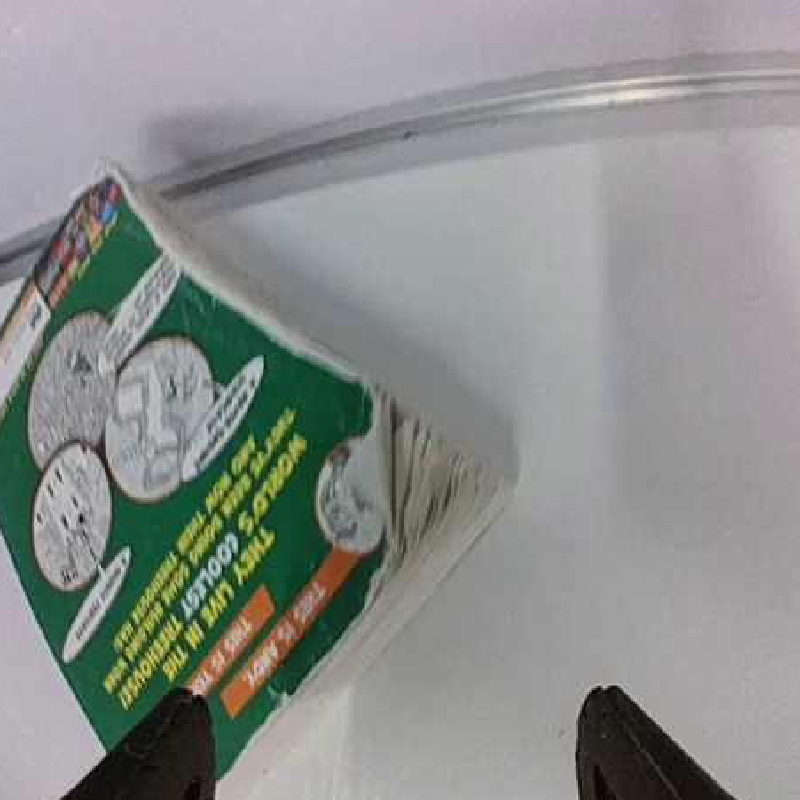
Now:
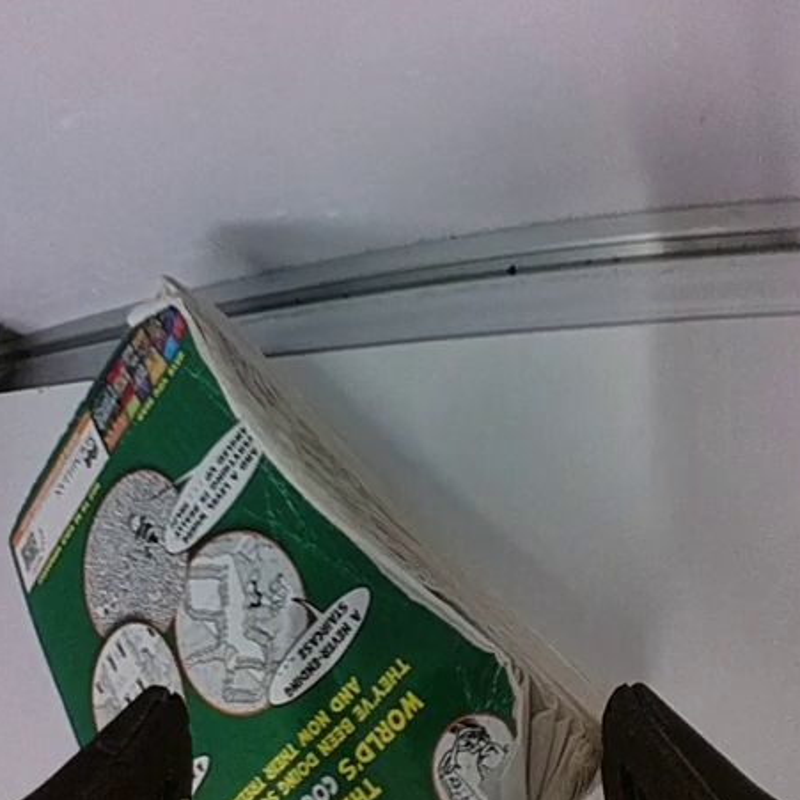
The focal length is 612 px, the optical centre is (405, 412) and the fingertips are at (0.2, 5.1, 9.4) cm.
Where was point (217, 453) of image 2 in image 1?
[144, 282]
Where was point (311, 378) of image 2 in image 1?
[232, 233]
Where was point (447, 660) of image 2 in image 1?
[324, 398]
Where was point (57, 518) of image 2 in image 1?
[4, 381]
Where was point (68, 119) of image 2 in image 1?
[19, 29]
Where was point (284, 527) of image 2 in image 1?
[196, 325]
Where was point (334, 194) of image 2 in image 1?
[254, 82]
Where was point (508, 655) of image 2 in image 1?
[372, 379]
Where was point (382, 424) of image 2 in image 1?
[294, 260]
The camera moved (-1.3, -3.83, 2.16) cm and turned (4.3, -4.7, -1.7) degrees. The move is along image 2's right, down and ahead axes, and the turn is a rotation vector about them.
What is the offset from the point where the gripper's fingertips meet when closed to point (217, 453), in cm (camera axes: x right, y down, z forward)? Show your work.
Match in image 1: (144, 282)
Lens distortion: too large to triangulate
Depth by eye: about 15.7 cm
Right of the camera: about -5.0 cm
Down from the camera: about 1.1 cm
From the fingertips = (right, down, depth) - fingertips = (-5.0, 1.1, 15.7) - (0.2, 5.1, 9.4) = (-5.2, -4.0, 6.3) cm
Between the fingers? no
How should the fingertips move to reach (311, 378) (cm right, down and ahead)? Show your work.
Match in image 1: (232, 233)
Lens distortion: too large to triangulate
Depth by eye: about 19.2 cm
Right of the camera = (x - centre x) * depth / focal length = (311 - 405) * 19.2 / 612 = -2.9 cm
Down from the camera = (y - centre y) * depth / focal length = (378 - 412) * 19.2 / 612 = -1.1 cm
From the fingertips = (right, down, depth) - fingertips = (-2.9, -1.1, 19.2) - (0.2, 5.1, 9.4) = (-3.1, -6.2, 9.8) cm
Between the fingers? no
